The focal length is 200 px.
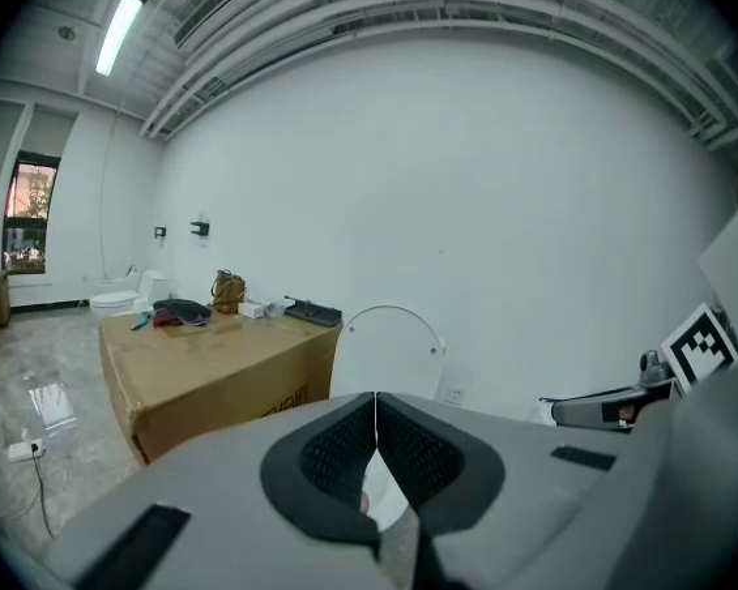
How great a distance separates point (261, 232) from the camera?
1063 mm

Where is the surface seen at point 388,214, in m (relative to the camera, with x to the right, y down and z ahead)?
(0.085, -0.355, 0.832)

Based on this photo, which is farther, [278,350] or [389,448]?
[278,350]

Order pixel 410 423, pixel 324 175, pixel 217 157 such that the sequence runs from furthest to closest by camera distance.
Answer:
pixel 217 157 > pixel 324 175 > pixel 410 423

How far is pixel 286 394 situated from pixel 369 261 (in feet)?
2.044

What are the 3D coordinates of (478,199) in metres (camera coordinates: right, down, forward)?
(0.454, -0.403, 0.710)

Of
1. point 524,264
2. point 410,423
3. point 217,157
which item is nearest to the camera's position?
point 410,423

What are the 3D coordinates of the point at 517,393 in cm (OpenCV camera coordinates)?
(66.0, 44.0, 69.4)

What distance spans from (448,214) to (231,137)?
1.772m

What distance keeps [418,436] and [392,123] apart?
1.164 metres

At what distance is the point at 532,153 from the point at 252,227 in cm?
152.8

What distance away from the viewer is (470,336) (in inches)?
29.78

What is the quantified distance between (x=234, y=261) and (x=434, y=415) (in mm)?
1437

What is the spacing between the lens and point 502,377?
717 millimetres

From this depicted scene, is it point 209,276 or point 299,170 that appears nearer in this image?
point 299,170

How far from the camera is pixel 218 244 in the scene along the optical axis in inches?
47.53

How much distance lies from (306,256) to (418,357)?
2.370 ft

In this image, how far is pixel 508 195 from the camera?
0.667m

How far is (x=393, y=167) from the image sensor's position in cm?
80.9

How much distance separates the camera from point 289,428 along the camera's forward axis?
69 mm

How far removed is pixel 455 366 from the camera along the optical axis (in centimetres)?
78.2

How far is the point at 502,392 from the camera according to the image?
0.718 meters
